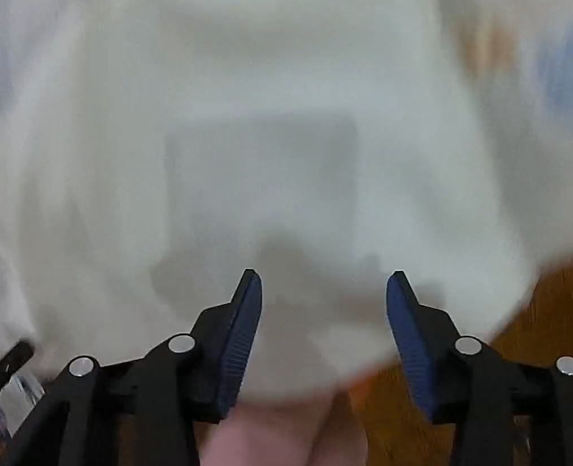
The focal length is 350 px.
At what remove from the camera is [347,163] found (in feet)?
0.680

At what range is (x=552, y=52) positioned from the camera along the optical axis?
147 millimetres

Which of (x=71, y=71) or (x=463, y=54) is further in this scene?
(x=71, y=71)

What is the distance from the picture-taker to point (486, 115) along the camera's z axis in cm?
17.7

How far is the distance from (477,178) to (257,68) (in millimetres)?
156

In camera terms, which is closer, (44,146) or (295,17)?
(295,17)

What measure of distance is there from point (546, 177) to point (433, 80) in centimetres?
9.7

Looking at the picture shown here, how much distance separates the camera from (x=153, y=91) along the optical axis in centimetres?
24.0

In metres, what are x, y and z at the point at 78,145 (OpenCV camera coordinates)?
(-0.203, -0.078, 0.287)

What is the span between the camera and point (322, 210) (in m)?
0.218

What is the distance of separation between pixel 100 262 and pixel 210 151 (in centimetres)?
17.3

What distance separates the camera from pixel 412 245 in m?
0.207

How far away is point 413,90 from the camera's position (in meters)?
0.185

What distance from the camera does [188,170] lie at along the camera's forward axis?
0.784ft

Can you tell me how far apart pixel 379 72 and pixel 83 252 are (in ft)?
1.032

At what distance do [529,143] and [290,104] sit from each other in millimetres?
154

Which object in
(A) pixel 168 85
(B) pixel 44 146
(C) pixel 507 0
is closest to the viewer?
(C) pixel 507 0

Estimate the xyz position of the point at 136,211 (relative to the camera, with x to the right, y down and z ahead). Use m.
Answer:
(-0.124, -0.015, 0.269)

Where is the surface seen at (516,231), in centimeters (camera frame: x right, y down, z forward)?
(14.4, 0.2, 18.7)

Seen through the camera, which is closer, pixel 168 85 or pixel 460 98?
pixel 460 98

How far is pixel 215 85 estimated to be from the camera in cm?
22.0

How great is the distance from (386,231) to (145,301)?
21.5cm

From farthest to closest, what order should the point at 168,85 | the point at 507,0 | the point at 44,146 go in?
1. the point at 44,146
2. the point at 168,85
3. the point at 507,0
